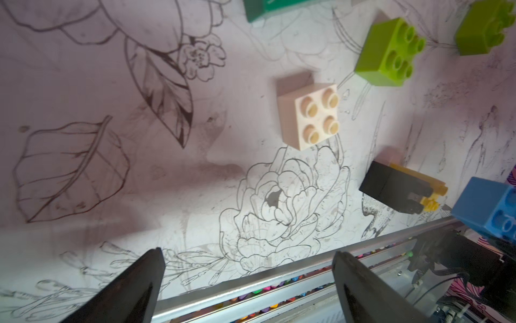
Operator: Does the white brick at pixel (x=308, y=115) lie on the left-hand or right-hand side of the gripper?
Robot: Confirmed: right.
Operator: how far forward must the claw go to be level with the white brick at pixel (x=308, y=115)
Roughly is fine.
Robot: 41 mm forward.
